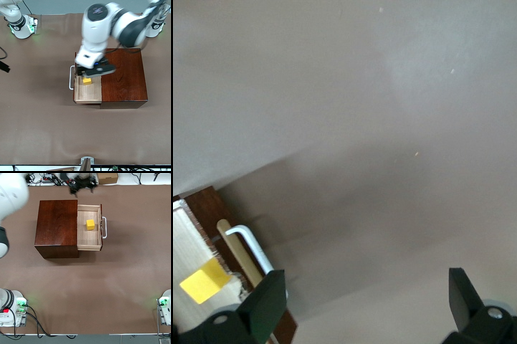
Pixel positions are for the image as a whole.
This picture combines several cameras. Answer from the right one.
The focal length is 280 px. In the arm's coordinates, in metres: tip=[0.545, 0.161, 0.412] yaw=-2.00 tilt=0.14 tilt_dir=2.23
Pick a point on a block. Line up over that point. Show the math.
Block: at (204, 280)
Going straight down, the gripper lands at: (391, 154)
Gap right in the image: about -0.309 m
Gap up in the image: about -0.182 m
Image right, in the arm's axes = (cos(yaw), sin(yaw)) = (cos(-2.00), sin(-2.00)) = (-0.416, -0.909)
Image up, in the arm's axes = (-sin(yaw), cos(yaw)) = (0.909, -0.416)
Move = gap right * image right + gap up * image up = -0.309 * (-0.416, -0.909) + (-0.182) * (0.909, -0.416) = (-0.037, 0.357) m
New position = tip + move = (0.545, 0.161) + (-0.037, 0.357) = (0.508, 0.518) m
Length of the move = sqrt((-0.037)^2 + 0.357^2) = 0.359 m
Lined up before moving (within 0.02 m)? 0.359 >= 0.02, so no
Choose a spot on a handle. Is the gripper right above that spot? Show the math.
Handle: at (257, 250)
Going straight down, the gripper lands at: (391, 154)
Gap right in the image: about -0.225 m
Gap up in the image: about -0.142 m
Image right, in the arm's axes = (cos(yaw), sin(yaw)) = (cos(-2.00), sin(-2.00)) = (-0.416, -0.909)
Image up, in the arm's axes = (-sin(yaw), cos(yaw)) = (0.909, -0.416)
Move = gap right * image right + gap up * image up = -0.225 * (-0.416, -0.909) + (-0.142) * (0.909, -0.416) = (-0.035, 0.264) m
New position = tip + move = (0.545, 0.161) + (-0.035, 0.264) = (0.510, 0.425) m
Length of the move = sqrt((-0.035)^2 + 0.264^2) = 0.266 m
Lined up (within 0.02 m)? 0.266 >= 0.02, so no
